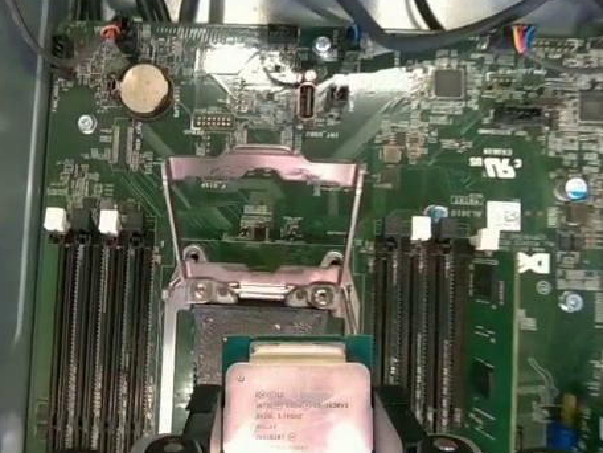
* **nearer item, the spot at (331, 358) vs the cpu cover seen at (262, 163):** spot at (331, 358)
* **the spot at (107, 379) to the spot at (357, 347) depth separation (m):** 0.037
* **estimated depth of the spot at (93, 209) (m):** 0.192
